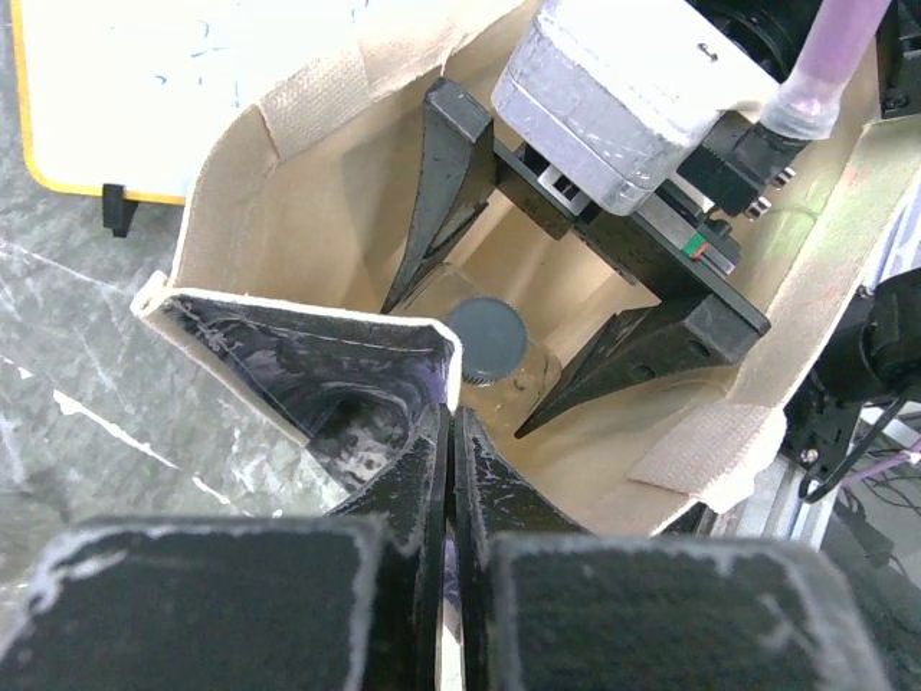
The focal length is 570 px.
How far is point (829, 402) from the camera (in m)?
0.477
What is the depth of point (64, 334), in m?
0.397
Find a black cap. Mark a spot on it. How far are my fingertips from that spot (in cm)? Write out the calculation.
Where the fingertips would meet: pixel (463, 420), depth ≈ 14.9 cm
Black cap: pixel (487, 324), depth ≈ 23.1 cm
Ahead = object depth − fingertip depth = 23.1 − 14.9 = 8.2 cm
Right of the fingertips ≈ 1.0 cm
Down from the fingertips ≈ -2.9 cm
Straight-line distance = √(ahead² + right² + down²) = √(8.2² + 1.0² + (-2.9)²) = 8.8 cm
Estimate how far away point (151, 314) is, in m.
0.141
